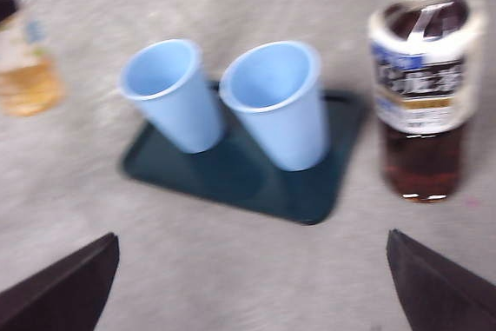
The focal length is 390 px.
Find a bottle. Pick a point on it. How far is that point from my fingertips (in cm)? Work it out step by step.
Where the fingertips would meet: pixel (255, 243), depth: about 12.3 cm
Bottle: pixel (426, 37), depth: about 21.1 cm
Forward = object depth - fingertip depth = 21.1 - 12.3 = 8.8 cm
Right of the fingertips: about 9.2 cm
Down from the fingertips: about -9.0 cm
Straight-line distance = sqrt(forward^2 + right^2 + down^2) = sqrt(8.8^2 + 9.2^2 + (-9.0)^2) = 15.6 cm
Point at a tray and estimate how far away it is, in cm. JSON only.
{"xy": [233, 173], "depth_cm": 41.7}
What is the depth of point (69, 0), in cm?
82.1
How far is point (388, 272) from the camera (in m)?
0.314
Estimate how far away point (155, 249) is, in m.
0.394
